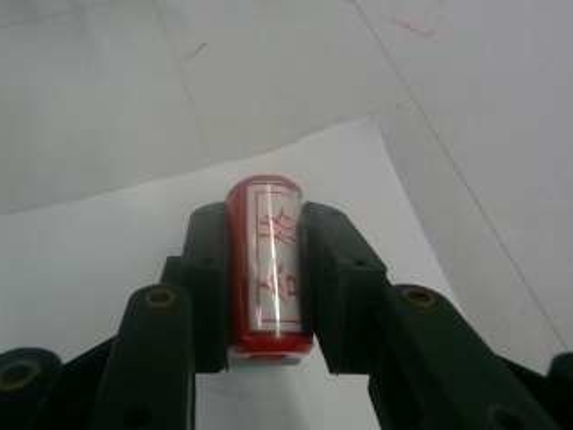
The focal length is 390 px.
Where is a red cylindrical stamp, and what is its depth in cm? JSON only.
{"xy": [271, 335], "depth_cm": 7.9}
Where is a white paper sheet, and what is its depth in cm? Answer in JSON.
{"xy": [70, 255], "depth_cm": 13.7}
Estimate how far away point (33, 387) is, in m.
0.05
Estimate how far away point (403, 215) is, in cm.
14.3
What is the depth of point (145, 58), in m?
0.17
